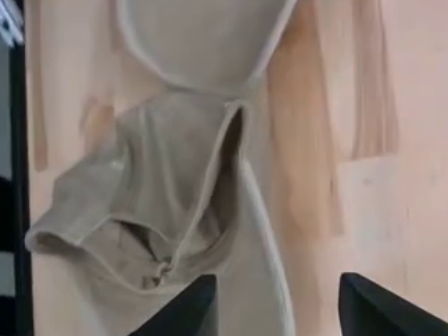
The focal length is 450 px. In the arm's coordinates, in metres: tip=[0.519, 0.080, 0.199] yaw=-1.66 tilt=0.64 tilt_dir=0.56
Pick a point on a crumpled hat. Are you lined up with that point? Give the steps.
Crumpled hat: pixel (276, 292)
Where the gripper would land, going straight down: (389, 290)
Gap right in the picture: about -0.075 m
Gap up in the picture: about -0.001 m
Picture right, in the arm's axes = (cos(yaw), sin(yaw)) = (cos(-1.66), sin(-1.66)) = (-0.089, -0.996)
Picture up, in the arm's axes = (-sin(yaw), cos(yaw)) = (0.996, -0.089)
Move = gap right * picture right + gap up * picture up = -0.075 * (-0.089, -0.996) + (-0.001) * (0.996, -0.089) = (0.006, 0.075) m
Target = tip + move = (0.519, 0.080) + (0.006, 0.075) = (0.525, 0.155) m
Length of the move = sqrt(0.006^2 + 0.075^2) = 0.075 m
Lined up (within 0.02 m)? 0.075 >= 0.02, so no
